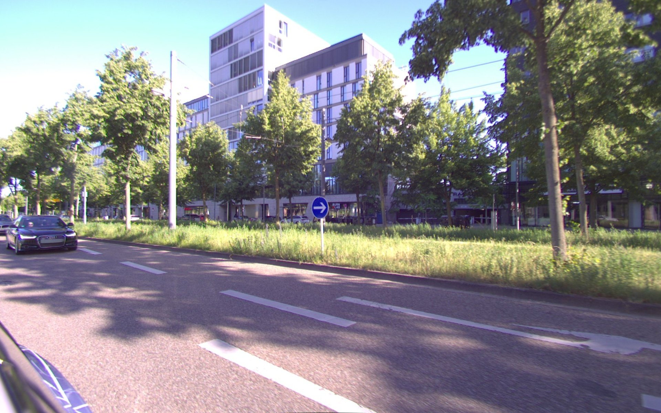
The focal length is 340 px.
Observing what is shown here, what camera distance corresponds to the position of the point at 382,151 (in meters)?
24.5

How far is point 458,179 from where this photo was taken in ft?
91.4

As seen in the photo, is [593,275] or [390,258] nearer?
[593,275]

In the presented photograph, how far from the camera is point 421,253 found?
27.1ft

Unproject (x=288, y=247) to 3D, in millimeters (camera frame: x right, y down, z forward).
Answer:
(-1103, 1247, 10327)

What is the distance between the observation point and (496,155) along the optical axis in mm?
28379

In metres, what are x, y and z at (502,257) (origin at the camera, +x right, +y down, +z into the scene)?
(3.60, 1.04, 6.99)

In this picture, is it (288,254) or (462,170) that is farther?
(462,170)

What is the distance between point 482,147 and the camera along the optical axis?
30.2m

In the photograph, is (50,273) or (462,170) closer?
(50,273)

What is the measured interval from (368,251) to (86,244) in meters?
16.6

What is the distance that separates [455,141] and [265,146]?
1696 cm

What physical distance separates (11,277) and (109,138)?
1110 centimetres

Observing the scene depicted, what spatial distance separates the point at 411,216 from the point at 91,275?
54817 millimetres

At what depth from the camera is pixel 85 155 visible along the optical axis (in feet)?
88.7

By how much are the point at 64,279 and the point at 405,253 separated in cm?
824

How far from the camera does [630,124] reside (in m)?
14.7

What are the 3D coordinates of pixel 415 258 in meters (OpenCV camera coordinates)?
(2.11, 1.22, 8.07)

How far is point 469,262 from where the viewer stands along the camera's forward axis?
21.6 ft

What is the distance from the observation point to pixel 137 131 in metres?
18.8

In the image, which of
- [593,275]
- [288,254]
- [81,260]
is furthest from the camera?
[81,260]

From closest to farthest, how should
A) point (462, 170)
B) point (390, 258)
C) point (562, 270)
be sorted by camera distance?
point (562, 270) → point (390, 258) → point (462, 170)

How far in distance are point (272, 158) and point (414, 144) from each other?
48.5 ft
